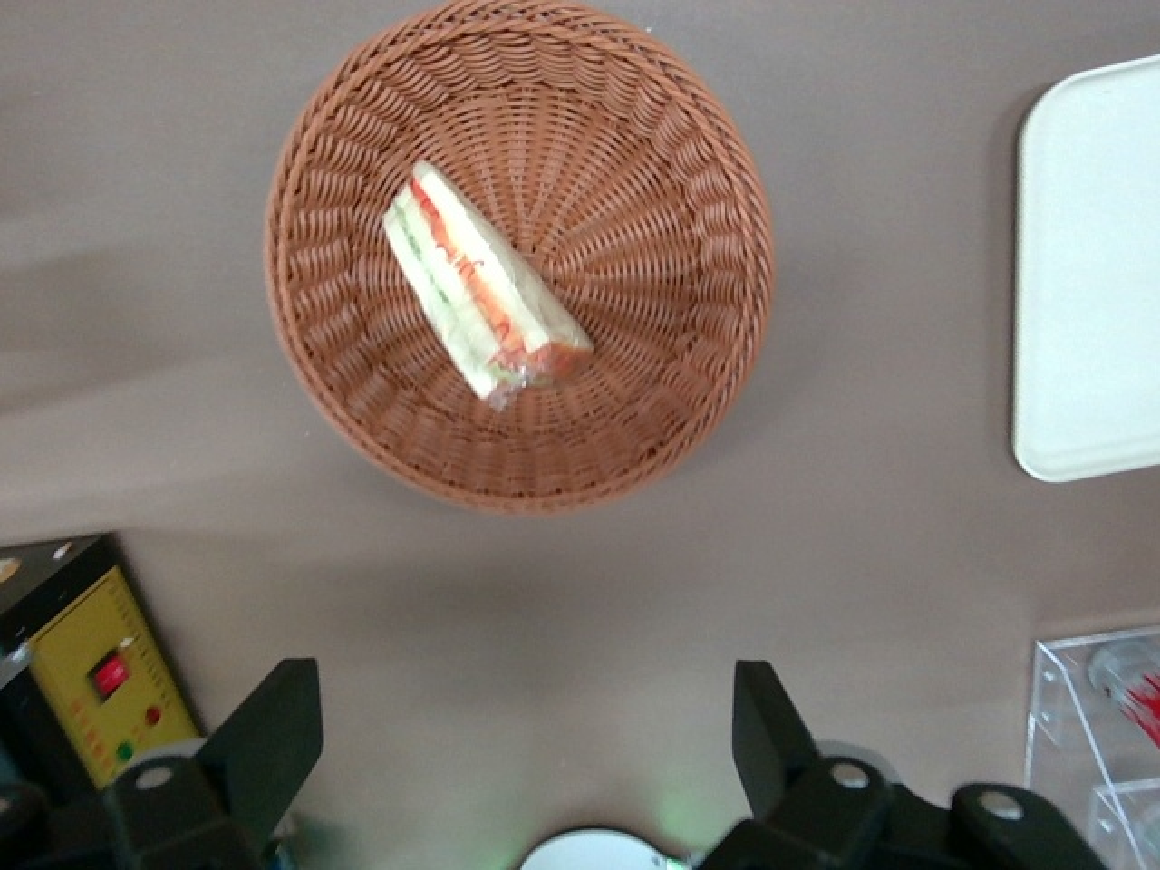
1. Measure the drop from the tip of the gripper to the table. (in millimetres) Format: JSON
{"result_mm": 331}
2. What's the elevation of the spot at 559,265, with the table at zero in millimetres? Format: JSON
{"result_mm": 16}
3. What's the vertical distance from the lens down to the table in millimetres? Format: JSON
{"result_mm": 462}
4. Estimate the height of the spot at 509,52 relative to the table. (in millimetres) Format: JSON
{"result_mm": 37}
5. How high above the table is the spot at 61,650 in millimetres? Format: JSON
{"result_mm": 88}
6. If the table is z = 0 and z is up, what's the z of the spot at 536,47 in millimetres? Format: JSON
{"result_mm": 40}
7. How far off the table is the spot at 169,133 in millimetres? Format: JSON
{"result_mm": 0}
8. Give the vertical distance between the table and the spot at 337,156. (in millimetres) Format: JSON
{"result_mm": 35}
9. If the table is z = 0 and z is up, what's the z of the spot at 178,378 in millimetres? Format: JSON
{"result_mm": 0}
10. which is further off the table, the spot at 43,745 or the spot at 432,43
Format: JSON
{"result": "spot at 43,745"}
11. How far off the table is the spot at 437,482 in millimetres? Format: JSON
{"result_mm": 53}
